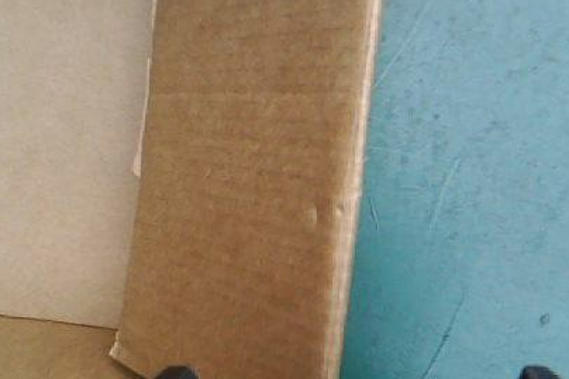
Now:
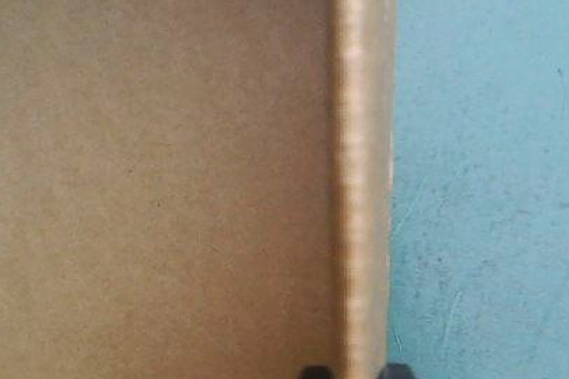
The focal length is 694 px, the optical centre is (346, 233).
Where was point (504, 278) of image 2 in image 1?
[517, 145]
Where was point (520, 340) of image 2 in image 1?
[527, 224]
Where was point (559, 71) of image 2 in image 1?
out of view
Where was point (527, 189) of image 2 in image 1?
[559, 29]
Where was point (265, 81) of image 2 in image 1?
out of view
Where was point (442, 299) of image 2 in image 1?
[436, 167]
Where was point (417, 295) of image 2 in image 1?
[404, 160]
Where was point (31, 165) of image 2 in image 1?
out of view
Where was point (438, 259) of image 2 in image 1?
[435, 116]
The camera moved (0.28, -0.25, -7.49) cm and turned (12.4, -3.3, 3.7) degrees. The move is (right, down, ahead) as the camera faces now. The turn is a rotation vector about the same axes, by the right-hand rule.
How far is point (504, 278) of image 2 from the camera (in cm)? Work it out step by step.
Match in image 1: (517, 145)
Lens distortion: small
Without the rotation = (517, 145) rotated by (-12.4, 3.3, -3.7) degrees = (558, 283)
Disparity in x = 558 − 504 = 54 px
Pixels from centre = 558 − 346 = 212 px
Depth = (focal length × move right − pixels from centre × move ahead) / disparity = (694 × 0.28 − 212 × (-7.49)) / 54 = (194.32 − (-1587.88)) / 54 = 1782.2 / 54 = 33.0 cm
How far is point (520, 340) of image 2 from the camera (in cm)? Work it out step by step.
Match in image 1: (527, 224)
Lens distortion: small
Without the rotation = (527, 224) rotated by (-12.4, 3.3, -3.7) degrees = (578, 364)
Disparity in x = 578 − 520 = 58 px
Pixels from centre = 578 − 346 = 232 px
Depth = (focal length × move right − pixels from centre × move ahead) / disparity = (694 × 0.28 − 232 × (-7.49)) / 58 = (194.32 − (-1737.68)) / 58 = 1932 / 58 = 33.3 cm
